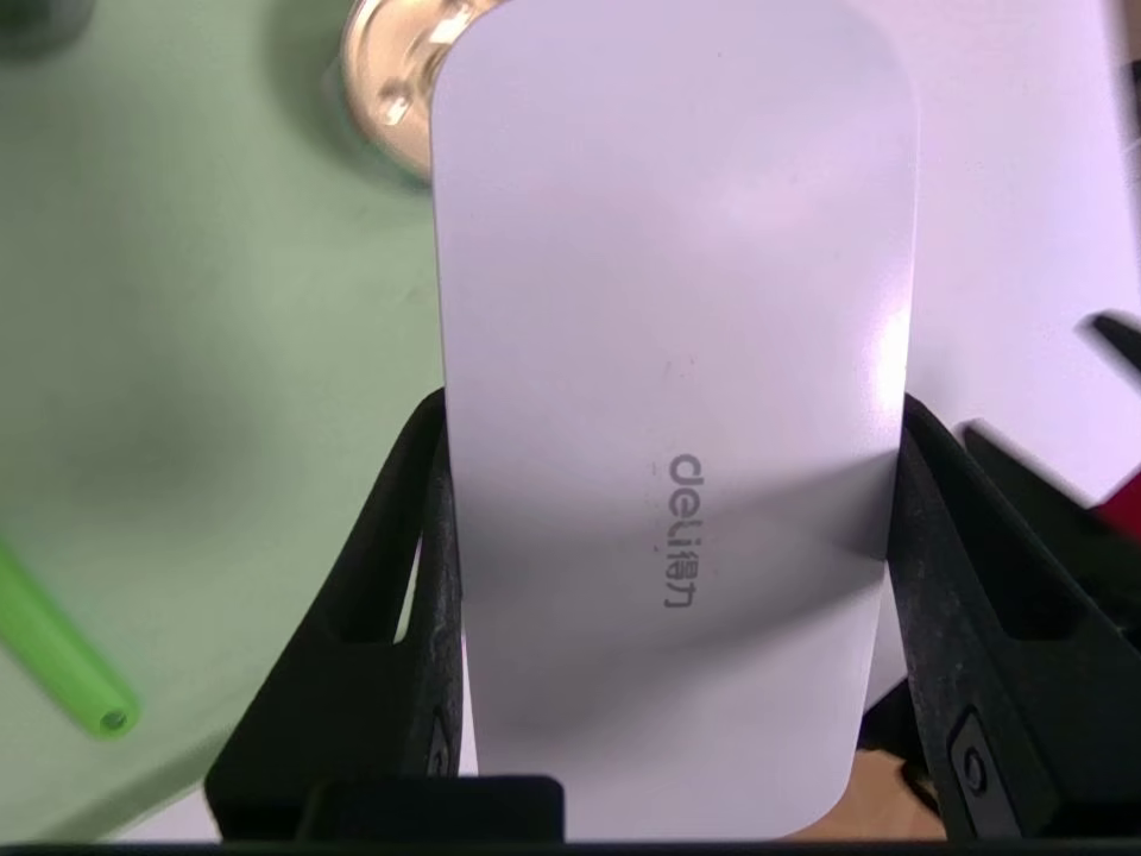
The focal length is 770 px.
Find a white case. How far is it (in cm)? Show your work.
Position in the image: (669, 358)
Edge pixels: (447, 419), (901, 419)
Span in the image = 901 - 447 = 454 px
Actual span ≈ 5.9 cm
Depth = focal length × actual span / span in the image = 770 × 5.9 / 454 = 10.0 cm
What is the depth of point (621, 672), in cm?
10.9
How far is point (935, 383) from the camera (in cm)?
42.1
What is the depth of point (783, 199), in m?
0.09
